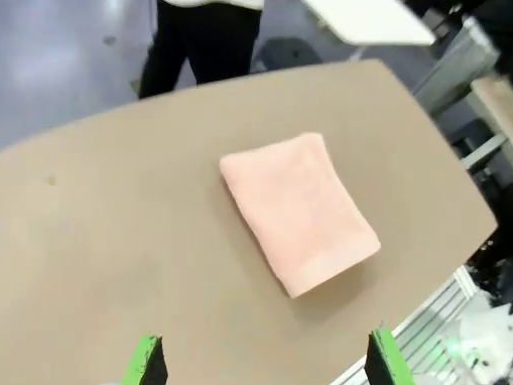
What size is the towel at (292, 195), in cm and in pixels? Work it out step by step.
Actual span ≈ 24.2 cm
Opposite edges: (265, 146), (336, 275)
Apparent span = sqrt((336 - 265)^2 + (275 - 146)^2) = 147 px
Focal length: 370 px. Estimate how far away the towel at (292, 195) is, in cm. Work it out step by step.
Distance from the camera = focal length * actual span / apparent span = 370 * 24.2 / 147 = 60.9 cm
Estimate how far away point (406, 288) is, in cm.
67.4
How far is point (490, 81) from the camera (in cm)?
154.0
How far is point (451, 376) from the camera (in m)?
0.80
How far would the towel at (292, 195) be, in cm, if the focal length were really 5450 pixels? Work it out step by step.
Distance from the camera = focal length * actual span / apparent span = 5450 * 24.2 / 147 = 897.2 cm
